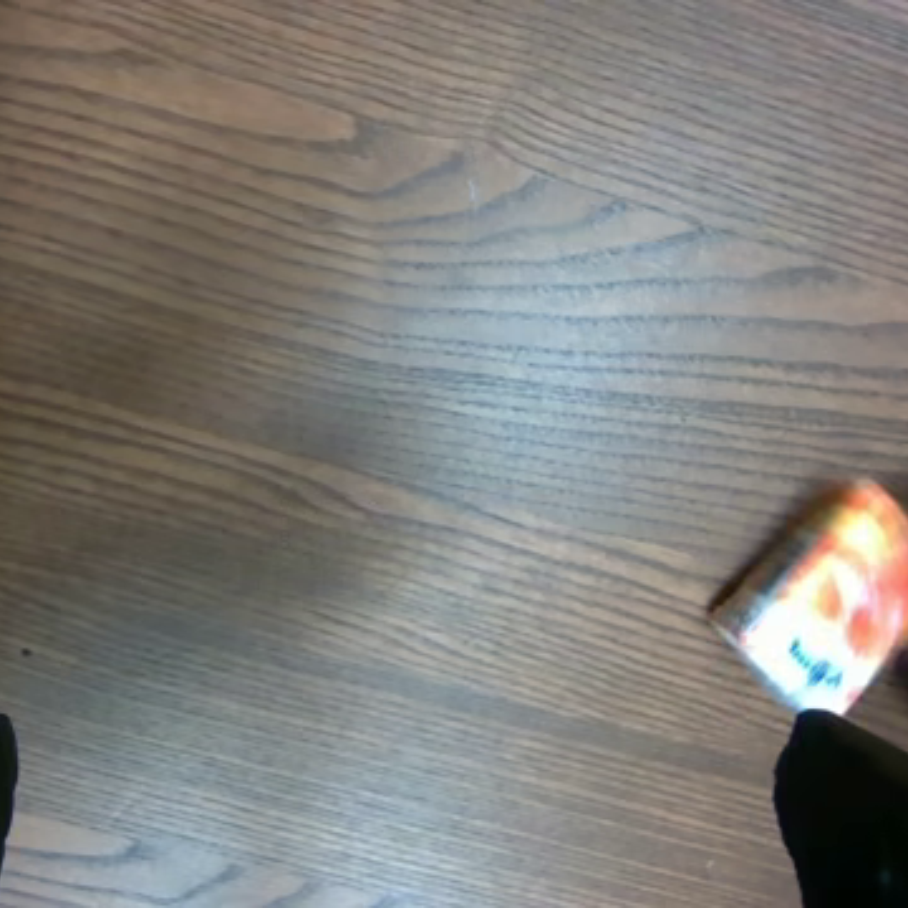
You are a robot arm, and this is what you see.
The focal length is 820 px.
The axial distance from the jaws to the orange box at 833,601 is 17.4 cm.
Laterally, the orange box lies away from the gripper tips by 16.3 cm to the right.
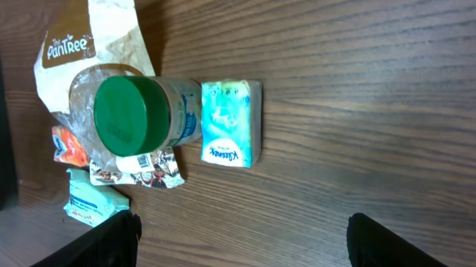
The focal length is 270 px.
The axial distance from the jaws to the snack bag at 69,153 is 24.0 cm.
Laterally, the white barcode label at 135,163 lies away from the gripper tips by 12.6 cm to the left.
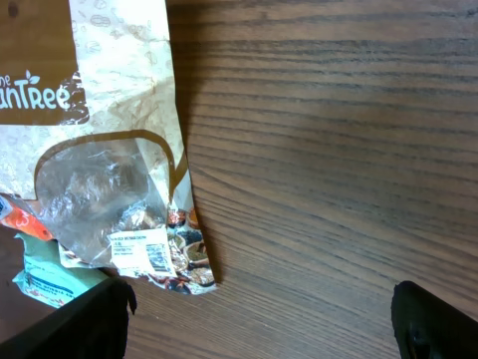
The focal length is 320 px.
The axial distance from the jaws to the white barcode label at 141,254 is 11.9 cm.
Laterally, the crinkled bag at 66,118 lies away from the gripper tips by 10.4 cm to the left.
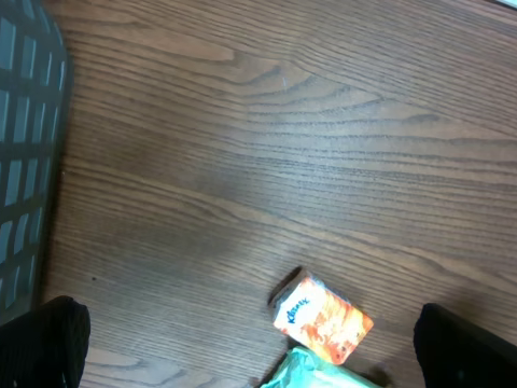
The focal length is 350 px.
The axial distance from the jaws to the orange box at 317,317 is 14.8 cm.
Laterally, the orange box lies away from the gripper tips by 5.8 cm to the right.
